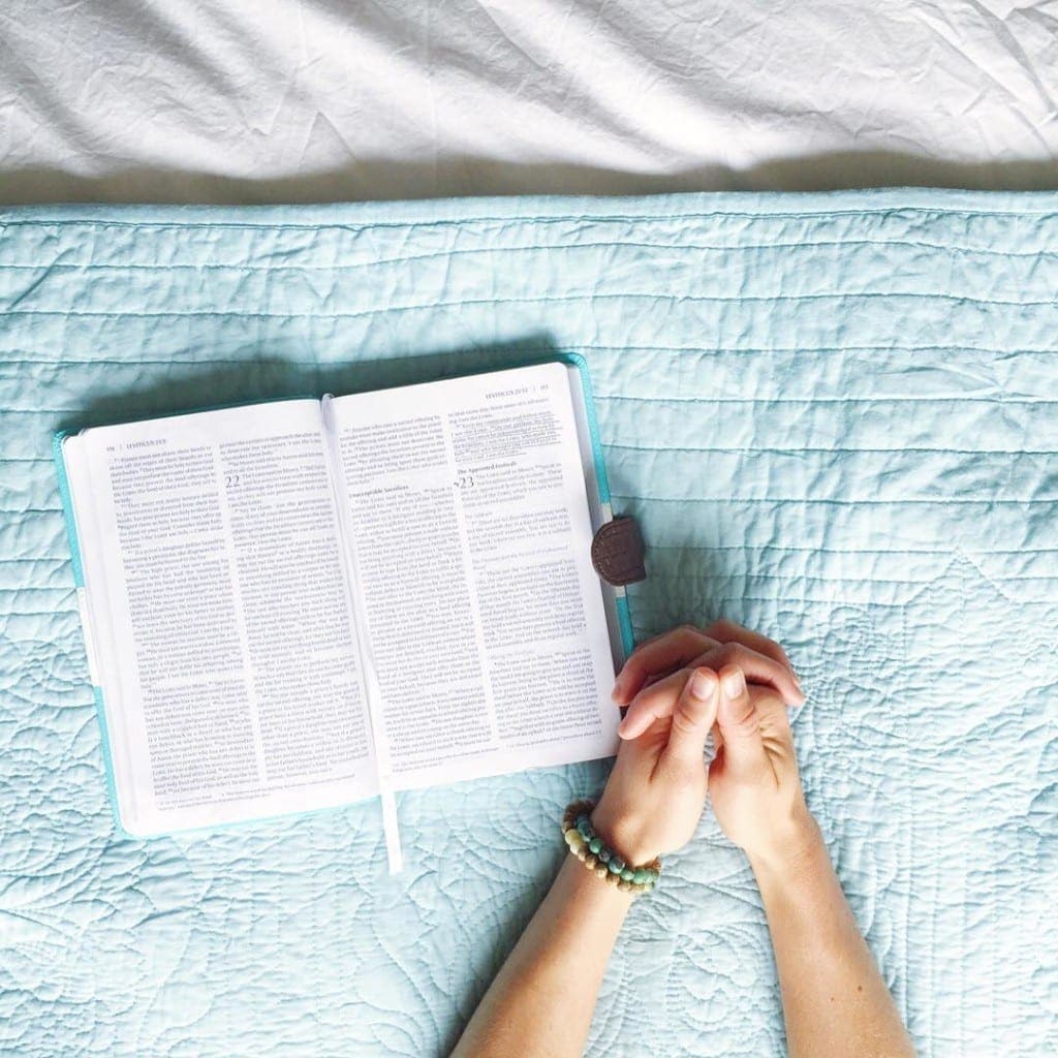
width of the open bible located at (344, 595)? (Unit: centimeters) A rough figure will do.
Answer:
27 cm
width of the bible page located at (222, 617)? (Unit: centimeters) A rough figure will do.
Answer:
14 cm
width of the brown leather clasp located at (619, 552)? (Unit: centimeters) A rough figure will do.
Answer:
3 cm
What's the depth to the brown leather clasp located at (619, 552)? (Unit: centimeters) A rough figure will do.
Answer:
83 cm
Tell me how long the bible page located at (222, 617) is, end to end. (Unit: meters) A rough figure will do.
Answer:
0.22 m
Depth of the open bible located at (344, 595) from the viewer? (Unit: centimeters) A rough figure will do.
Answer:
85 cm
